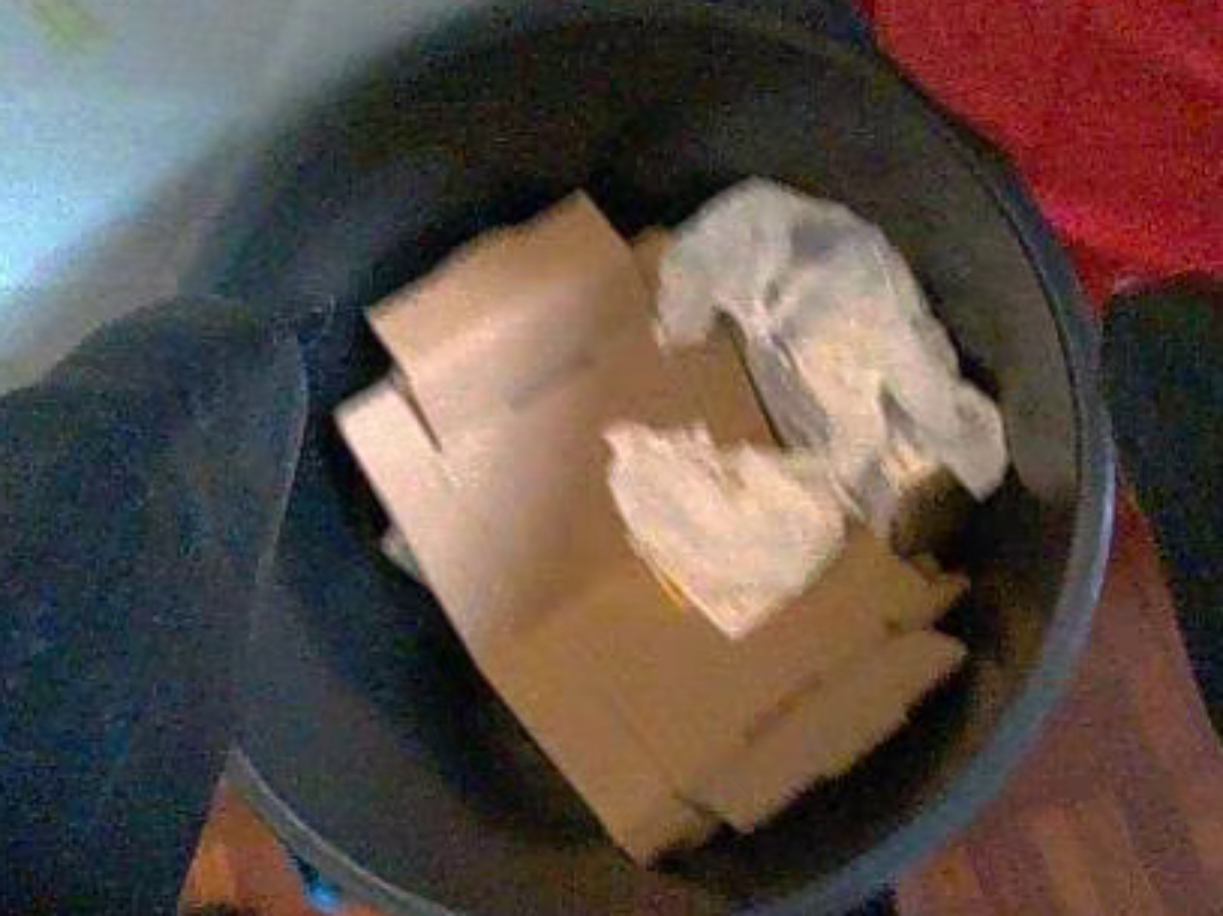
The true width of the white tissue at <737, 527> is 3.7in.
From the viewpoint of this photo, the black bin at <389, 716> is 18.2in away.
